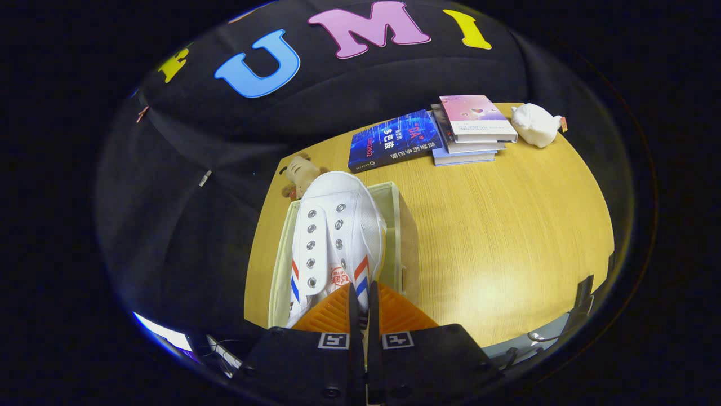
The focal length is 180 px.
1. Does pixel (445, 261) fall at a range of less than 40 centimetres from the camera?
A. Yes
B. No
A. Yes
2. Ranking the open storage box at pixel (403, 225) and the white shoe at pixel (334, 237) by distance from the camera, which comes out farther?
A. the open storage box
B. the white shoe
A. the open storage box
3. does pixel (477, 325) sit closer to the lens than pixel (284, 140) does
A. No
B. Yes
B. Yes
4. I'm trying to figure out if pixel (307, 294) or pixel (375, 256) is closer to the camera. Which?
A. pixel (307, 294)
B. pixel (375, 256)
A. pixel (307, 294)
5. If I'm looking through this camera, how far away is pixel (391, 150)?
A. 45 centimetres
B. 72 centimetres
A. 45 centimetres
6. What is the distance between the camera and pixel (256, 318)?
A. 19 centimetres
B. 64 centimetres
C. 29 centimetres
D. 43 centimetres
D. 43 centimetres
